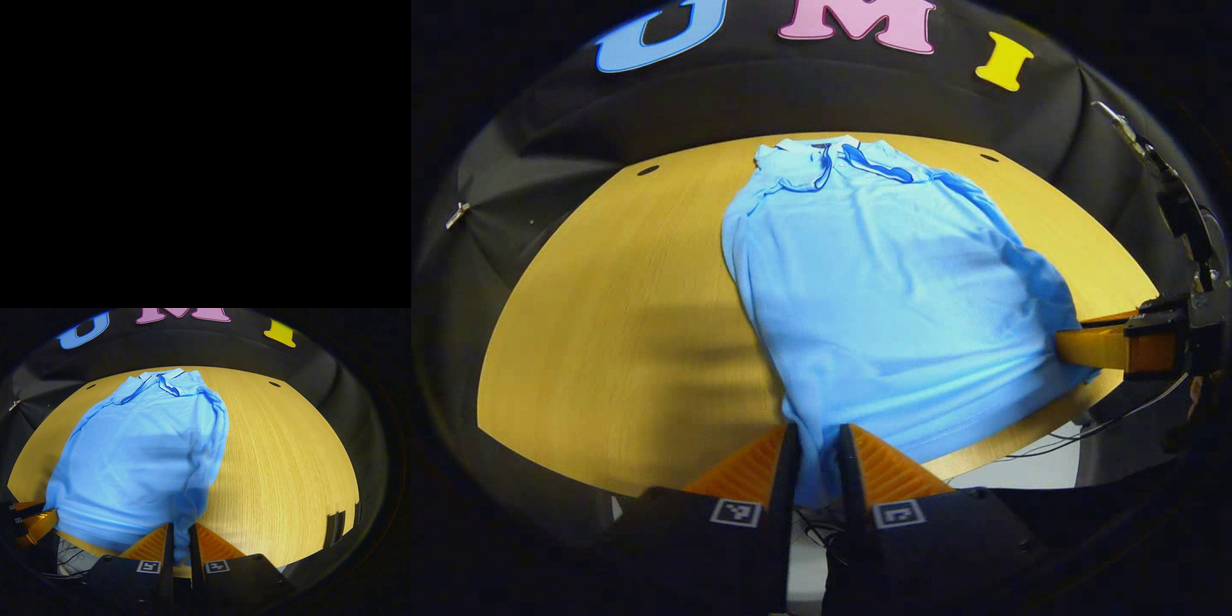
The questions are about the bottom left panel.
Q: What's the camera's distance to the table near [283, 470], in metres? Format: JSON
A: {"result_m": 0.195}
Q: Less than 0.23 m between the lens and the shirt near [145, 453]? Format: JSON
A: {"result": true}
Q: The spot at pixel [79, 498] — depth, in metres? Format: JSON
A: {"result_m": 0.124}
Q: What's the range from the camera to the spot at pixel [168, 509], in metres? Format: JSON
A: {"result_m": 0.144}
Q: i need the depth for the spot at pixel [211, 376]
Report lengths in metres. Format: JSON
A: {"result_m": 0.411}
